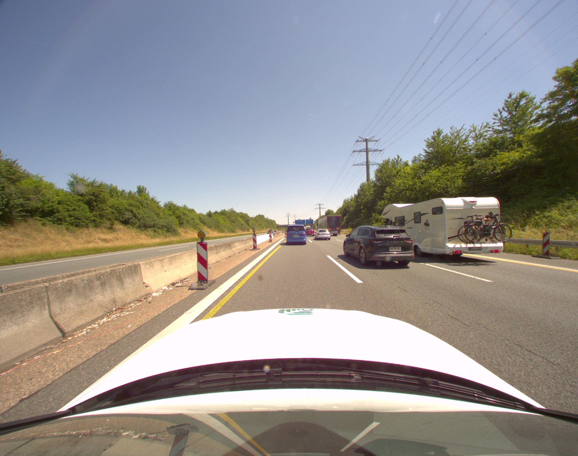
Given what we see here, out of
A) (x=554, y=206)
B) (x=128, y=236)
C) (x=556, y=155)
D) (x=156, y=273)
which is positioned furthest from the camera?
(x=128, y=236)

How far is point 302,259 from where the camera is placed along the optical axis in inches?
411

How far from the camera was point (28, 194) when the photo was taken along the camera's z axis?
74.6ft

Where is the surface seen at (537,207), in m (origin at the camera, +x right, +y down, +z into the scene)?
(17.92, -1.36, 15.83)

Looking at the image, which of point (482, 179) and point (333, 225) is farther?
point (333, 225)

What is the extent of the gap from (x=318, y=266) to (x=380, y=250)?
7.86 ft

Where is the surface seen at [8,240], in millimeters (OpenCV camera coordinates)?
(-25854, 1212, 19651)

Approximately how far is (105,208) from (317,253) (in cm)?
3492

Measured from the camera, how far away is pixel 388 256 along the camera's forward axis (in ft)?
25.2

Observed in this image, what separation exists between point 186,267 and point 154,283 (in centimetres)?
201

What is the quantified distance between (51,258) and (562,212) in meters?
37.8

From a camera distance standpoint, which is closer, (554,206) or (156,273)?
(156,273)

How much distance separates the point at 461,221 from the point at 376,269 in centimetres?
421

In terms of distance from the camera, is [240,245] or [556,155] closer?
[240,245]

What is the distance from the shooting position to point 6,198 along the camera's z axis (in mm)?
20540

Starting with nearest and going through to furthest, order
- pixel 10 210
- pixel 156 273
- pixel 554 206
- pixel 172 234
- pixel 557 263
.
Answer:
pixel 156 273 < pixel 557 263 < pixel 554 206 < pixel 10 210 < pixel 172 234

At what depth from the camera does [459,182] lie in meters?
22.8

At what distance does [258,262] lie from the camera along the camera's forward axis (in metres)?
9.82

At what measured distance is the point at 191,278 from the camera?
6.84m

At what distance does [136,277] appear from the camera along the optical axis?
5.00 meters

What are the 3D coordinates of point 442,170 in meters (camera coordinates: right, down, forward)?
(16.64, -6.17, 24.14)

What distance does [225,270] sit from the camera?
7787mm

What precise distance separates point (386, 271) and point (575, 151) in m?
19.5
